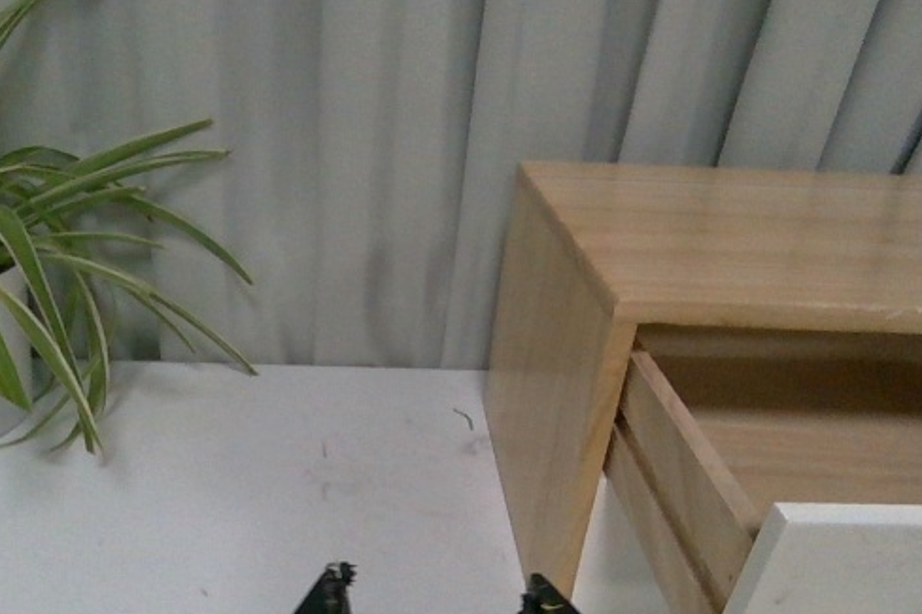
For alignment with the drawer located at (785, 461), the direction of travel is right.
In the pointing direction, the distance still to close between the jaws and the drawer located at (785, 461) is 23.6 centimeters.
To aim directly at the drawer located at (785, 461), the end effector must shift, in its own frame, down.
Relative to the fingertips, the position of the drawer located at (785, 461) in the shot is higher.
